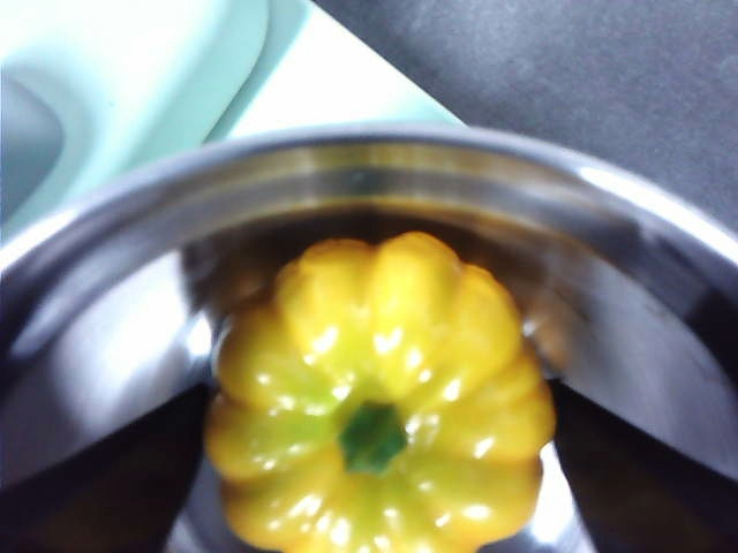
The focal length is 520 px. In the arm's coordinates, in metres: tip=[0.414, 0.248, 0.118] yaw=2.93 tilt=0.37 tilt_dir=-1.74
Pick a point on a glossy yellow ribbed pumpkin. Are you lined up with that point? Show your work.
Glossy yellow ribbed pumpkin: at (379, 451)
Where the gripper would land: (382, 399)
Offset right in the image ≈ -0.001 m
Offset up in the image ≈ -0.001 m
Image right, in the arm's axes = (cos(yaw), sin(yaw)) = (cos(2.93), sin(2.93)) = (-0.978, 0.210)
Image up, in the arm's axes = (-sin(yaw), cos(yaw)) = (-0.210, -0.978)
Move = offset right · image right + offset up · image up = -0.001 · (-0.978, 0.210) + (-0.001) · (-0.210, -0.978) = (0.001, 0.001) m
Target = tip + move = (0.414, 0.248) + (0.001, 0.001) = (0.415, 0.249) m
Distance to move = √(0.001² + 0.001²) = 0.001 m
Lined up (within 0.02 m)? 0.001 < 0.02, so yes
